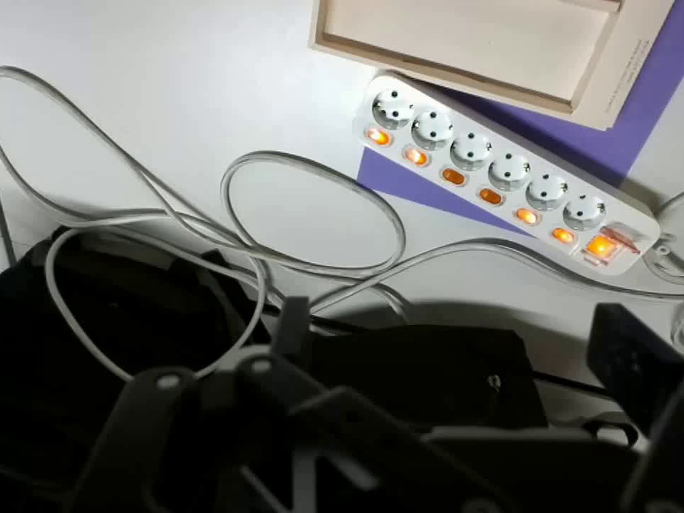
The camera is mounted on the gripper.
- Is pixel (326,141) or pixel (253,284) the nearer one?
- Pixel (326,141).
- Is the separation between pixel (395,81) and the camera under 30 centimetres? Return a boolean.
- False
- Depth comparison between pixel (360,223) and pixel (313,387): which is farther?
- Pixel (360,223).
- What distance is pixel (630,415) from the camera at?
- 13.5 centimetres.
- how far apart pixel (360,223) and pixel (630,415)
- 48.1 centimetres.
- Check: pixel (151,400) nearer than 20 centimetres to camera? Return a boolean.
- True
